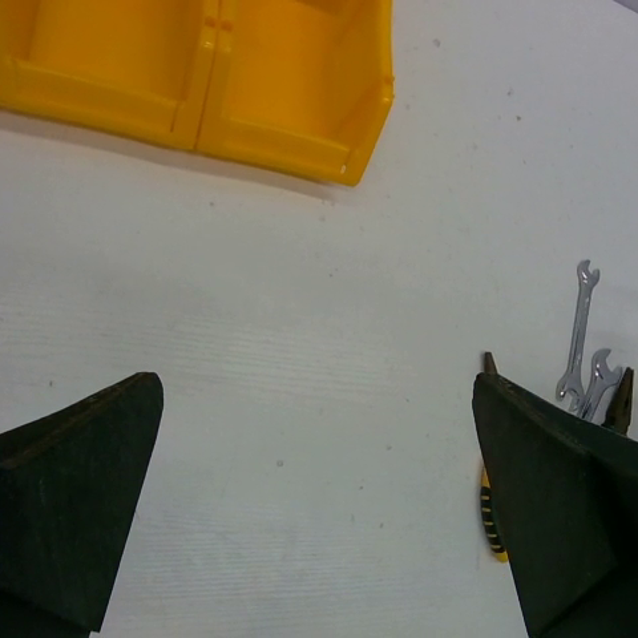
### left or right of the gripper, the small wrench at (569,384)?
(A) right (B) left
A

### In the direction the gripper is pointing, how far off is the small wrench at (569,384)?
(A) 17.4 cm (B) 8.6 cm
A

